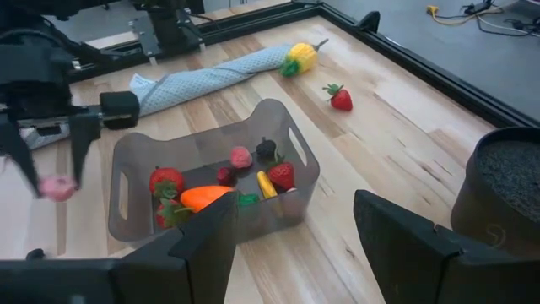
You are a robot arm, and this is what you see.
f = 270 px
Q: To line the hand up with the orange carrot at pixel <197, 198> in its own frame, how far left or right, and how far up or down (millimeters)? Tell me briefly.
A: Go 90 millimeters left and 94 millimeters down.
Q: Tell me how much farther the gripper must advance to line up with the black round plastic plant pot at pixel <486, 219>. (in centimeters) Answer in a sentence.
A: The gripper's remaining advance to be level with the black round plastic plant pot at pixel <486, 219> is 11.0 centimeters.
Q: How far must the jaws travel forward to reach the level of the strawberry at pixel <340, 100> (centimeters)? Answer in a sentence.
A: Projected onto the approach axis, the distance from the fingertips to the strawberry at pixel <340, 100> comes to 32.9 centimeters.
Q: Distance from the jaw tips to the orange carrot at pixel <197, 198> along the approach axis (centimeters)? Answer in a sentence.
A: Along the gripper's pointing direction, the orange carrot at pixel <197, 198> lies ahead of the fingertips by 16.7 centimeters.
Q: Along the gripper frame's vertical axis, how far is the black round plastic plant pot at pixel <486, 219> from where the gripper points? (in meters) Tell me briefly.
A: The gripper should go 0.084 meters down.
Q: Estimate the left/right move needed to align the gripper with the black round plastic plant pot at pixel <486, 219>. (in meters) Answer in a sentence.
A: Taken left-right from the claw, the black round plastic plant pot at pixel <486, 219> is located 0.182 meters right.
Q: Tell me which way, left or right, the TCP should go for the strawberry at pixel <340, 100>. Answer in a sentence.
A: Horizontally, the strawberry at pixel <340, 100> is offset from the gripper to the right.
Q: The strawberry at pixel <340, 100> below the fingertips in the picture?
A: No.
